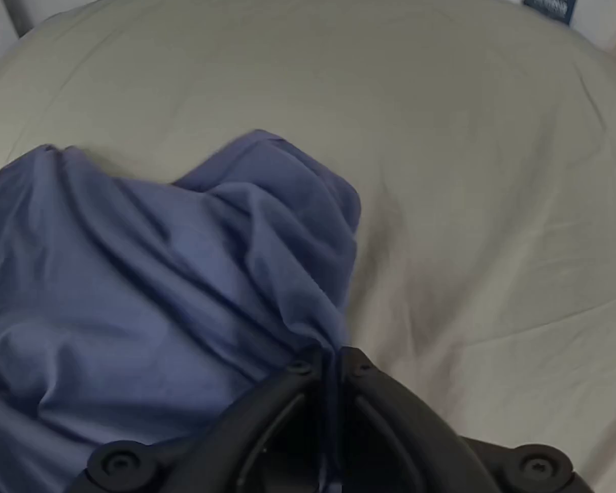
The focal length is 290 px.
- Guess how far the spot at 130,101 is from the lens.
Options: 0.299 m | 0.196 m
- 0.196 m
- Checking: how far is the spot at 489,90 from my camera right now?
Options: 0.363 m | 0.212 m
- 0.212 m
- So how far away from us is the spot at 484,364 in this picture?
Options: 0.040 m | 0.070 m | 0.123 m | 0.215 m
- 0.123 m
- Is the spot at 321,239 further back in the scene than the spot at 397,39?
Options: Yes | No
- No
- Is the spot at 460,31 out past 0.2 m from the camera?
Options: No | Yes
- Yes
